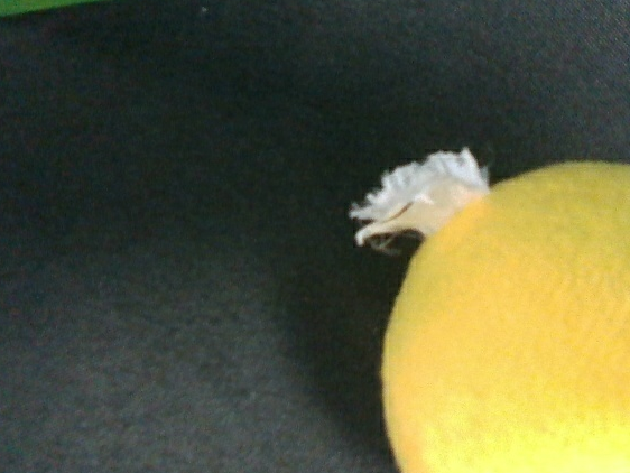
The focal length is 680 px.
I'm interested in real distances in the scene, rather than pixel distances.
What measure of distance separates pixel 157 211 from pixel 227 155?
0.018 metres

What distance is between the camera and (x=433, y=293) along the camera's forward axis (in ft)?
0.320

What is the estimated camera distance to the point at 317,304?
13.8 centimetres

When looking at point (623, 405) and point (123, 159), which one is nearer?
point (623, 405)

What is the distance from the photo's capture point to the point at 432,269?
101mm

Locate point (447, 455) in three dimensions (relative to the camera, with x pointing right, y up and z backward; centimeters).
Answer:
(1.8, -3.0, -9.3)

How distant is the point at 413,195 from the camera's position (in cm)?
10.0

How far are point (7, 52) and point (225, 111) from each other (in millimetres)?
45

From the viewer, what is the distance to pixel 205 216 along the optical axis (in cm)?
13.8

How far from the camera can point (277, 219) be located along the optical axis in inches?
5.43

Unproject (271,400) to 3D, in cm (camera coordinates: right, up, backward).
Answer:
(-0.9, -3.3, -13.8)

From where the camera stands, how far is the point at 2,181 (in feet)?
0.457

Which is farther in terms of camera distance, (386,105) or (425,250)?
(386,105)

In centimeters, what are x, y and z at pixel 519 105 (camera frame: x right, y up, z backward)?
(4.1, 2.6, -13.7)

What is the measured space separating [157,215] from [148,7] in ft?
0.137

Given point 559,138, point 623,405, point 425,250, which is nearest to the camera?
point 623,405

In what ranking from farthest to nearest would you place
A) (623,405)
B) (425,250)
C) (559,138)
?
(559,138) → (425,250) → (623,405)

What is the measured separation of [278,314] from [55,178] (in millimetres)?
52

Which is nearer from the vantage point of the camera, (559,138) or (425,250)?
(425,250)

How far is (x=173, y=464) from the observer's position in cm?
13.8

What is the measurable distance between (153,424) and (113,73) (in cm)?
7.1

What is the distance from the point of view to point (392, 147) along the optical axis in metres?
0.138

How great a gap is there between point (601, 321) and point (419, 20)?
8.0cm
